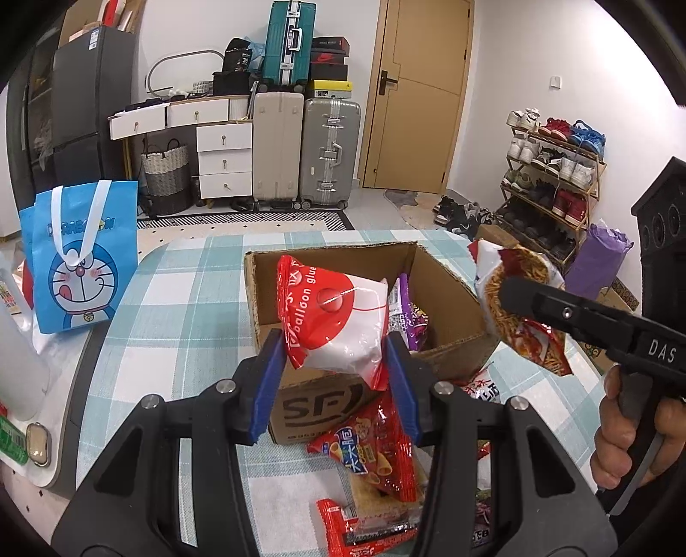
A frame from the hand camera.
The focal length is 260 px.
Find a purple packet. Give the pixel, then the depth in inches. column 407, row 317, 11.3 inches
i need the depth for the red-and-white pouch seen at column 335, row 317 roughly 4.8 inches
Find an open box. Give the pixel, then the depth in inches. column 446, row 300, 11.9 inches
